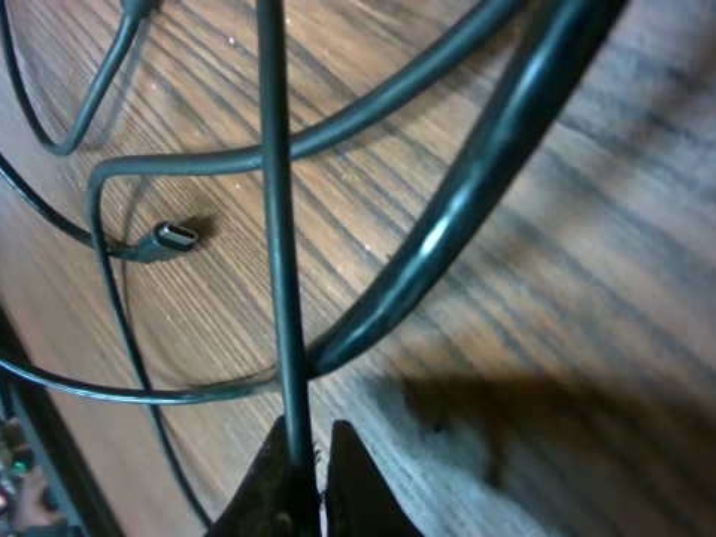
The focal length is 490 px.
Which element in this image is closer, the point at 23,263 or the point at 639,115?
the point at 639,115

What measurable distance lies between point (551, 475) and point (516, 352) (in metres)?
0.021

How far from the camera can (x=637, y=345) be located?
0.212ft

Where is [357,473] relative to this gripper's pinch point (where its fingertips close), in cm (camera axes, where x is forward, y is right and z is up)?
(-2.4, 0.6, 0.4)

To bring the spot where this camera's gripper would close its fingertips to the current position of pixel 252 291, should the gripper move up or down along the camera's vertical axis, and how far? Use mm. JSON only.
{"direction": "up", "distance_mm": 28}

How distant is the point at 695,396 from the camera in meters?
0.062

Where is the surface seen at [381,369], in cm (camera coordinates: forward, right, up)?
(9.8, 0.4, -2.0)

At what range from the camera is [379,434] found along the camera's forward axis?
105 millimetres

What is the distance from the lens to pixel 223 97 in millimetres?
108

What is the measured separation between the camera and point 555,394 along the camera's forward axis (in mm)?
74

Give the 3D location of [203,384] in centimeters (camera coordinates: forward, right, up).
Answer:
(16.1, -5.2, -3.9)

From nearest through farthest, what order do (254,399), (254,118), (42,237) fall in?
(254,118) → (254,399) → (42,237)

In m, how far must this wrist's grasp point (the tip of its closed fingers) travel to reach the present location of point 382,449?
0.017

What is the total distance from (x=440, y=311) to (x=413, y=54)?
41 mm

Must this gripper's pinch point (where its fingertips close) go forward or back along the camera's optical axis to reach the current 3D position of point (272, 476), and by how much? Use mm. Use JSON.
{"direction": "back", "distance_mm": 26}

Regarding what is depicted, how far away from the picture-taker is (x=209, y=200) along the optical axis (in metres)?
0.124

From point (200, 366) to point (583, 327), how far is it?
12.5cm

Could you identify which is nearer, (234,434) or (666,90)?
(666,90)

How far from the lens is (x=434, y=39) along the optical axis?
0.231 feet

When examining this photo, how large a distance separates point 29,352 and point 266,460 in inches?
16.02

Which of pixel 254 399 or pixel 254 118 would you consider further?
pixel 254 399

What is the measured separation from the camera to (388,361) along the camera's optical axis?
9.7 centimetres

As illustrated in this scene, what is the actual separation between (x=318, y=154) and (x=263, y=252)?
3.2 centimetres

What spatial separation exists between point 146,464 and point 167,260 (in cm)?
14.3

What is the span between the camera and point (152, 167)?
0.408 feet

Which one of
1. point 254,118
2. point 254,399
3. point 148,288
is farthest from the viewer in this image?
point 148,288

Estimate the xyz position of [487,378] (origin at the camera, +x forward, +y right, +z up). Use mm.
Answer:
(82, 21, -18)
